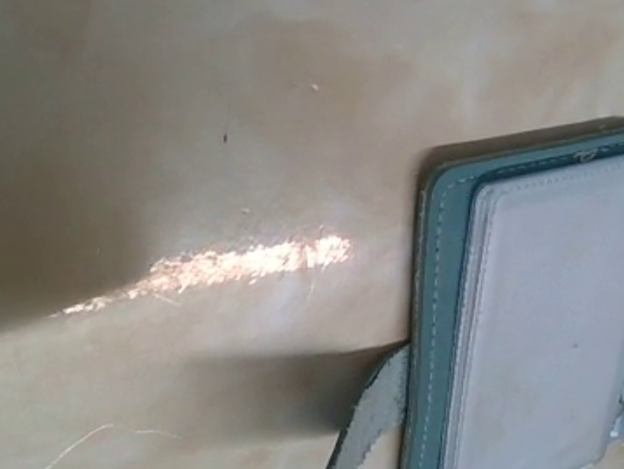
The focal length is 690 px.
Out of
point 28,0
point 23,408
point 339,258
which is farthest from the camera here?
point 339,258

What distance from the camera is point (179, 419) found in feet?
0.427

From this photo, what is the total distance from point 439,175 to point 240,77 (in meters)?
0.045

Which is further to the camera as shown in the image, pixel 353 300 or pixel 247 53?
pixel 353 300

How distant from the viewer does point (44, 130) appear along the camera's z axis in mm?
99

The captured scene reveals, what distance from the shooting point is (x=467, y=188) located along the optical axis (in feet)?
0.450

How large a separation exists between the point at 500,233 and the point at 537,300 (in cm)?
2.4

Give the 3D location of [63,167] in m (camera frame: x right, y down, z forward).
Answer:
(-0.037, -0.010, 0.103)

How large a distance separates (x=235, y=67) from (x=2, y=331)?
0.055 m

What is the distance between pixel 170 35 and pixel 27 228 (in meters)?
0.036

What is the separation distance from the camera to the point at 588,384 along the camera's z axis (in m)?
0.179

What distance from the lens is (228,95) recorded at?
111 mm

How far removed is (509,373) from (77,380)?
0.322 feet

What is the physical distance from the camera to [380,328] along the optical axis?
0.147m

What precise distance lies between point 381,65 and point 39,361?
77 mm

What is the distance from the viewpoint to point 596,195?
5.99 inches

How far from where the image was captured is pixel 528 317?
15.6 centimetres

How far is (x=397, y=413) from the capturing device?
158mm

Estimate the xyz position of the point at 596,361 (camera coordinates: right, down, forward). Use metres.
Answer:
(0.075, 0.033, 0.177)

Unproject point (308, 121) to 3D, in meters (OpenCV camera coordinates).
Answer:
(-0.001, -0.019, 0.120)

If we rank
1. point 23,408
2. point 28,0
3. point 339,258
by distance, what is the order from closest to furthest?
point 28,0, point 23,408, point 339,258

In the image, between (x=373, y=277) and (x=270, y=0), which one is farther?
(x=373, y=277)

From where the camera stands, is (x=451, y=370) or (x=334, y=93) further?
(x=451, y=370)
